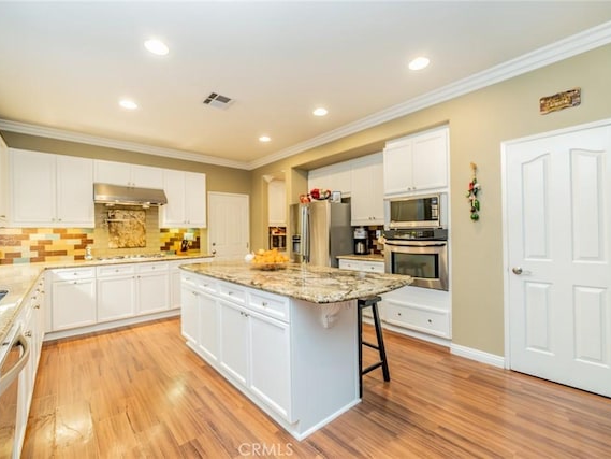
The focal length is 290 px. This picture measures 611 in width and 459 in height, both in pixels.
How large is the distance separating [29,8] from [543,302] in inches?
164

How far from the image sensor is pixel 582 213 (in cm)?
225

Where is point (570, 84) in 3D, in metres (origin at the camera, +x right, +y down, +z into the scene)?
(2.02, -1.11, 2.28)

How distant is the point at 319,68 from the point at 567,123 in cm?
199

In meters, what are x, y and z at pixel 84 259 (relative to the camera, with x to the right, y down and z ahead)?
(-3.11, 0.42, 3.98)

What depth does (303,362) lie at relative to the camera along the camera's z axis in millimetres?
1777

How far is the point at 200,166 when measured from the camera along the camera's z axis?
5111 millimetres

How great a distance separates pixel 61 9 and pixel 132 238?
128 inches

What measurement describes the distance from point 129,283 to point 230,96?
9.13ft

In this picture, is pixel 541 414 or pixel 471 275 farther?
pixel 471 275

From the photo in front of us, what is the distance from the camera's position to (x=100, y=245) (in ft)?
13.6

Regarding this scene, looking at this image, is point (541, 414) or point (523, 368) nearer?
point (541, 414)

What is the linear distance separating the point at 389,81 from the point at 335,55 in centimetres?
68

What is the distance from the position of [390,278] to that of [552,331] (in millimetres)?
1485

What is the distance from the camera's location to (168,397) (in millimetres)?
2193

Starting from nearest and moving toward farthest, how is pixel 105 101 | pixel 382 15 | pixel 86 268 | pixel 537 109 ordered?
pixel 382 15, pixel 537 109, pixel 105 101, pixel 86 268

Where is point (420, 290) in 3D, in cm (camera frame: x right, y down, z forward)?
(126, 67, 323)

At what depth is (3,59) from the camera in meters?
2.21

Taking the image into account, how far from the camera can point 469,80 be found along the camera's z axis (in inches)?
107

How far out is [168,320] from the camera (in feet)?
13.6

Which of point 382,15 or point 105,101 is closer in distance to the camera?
point 382,15

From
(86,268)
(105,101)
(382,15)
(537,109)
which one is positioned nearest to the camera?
(382,15)

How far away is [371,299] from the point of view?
2242mm
